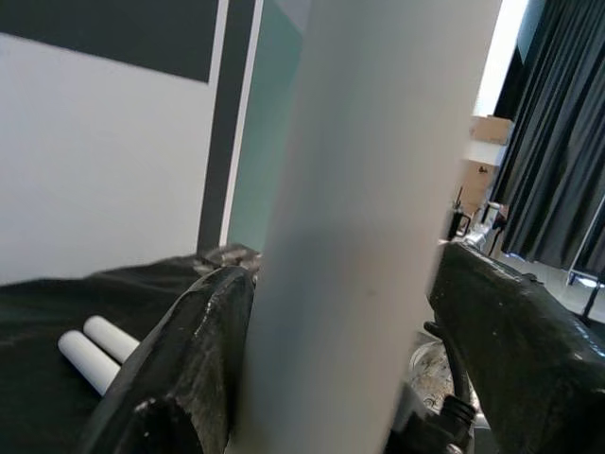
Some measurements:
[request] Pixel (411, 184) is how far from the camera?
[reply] 6.2 cm.
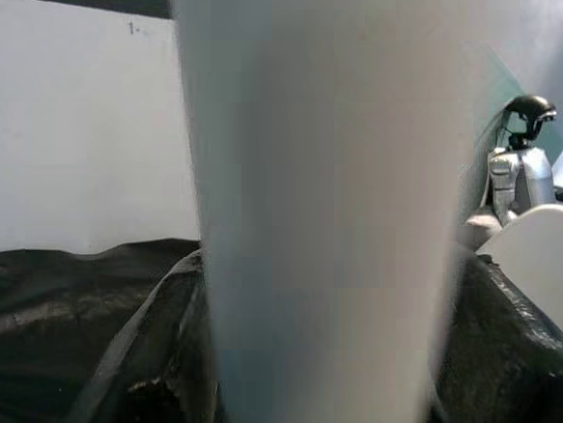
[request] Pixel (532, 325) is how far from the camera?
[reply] 6.3 cm.
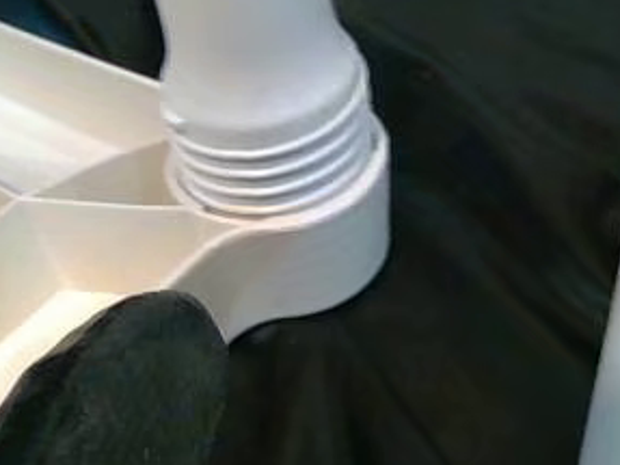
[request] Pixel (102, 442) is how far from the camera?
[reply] 7.5 cm.
